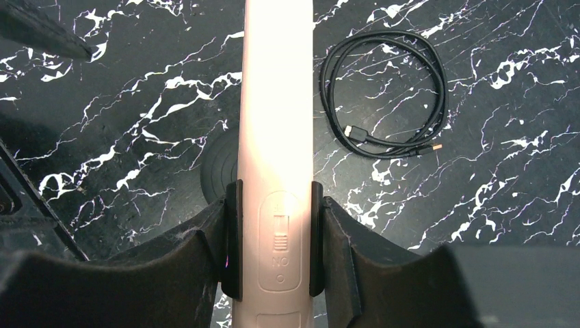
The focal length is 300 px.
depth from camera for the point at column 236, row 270 11.4 cm
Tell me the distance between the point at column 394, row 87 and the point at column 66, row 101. 37.1 cm
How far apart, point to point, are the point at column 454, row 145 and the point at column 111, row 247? 41.0 cm
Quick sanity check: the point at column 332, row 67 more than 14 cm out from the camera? yes
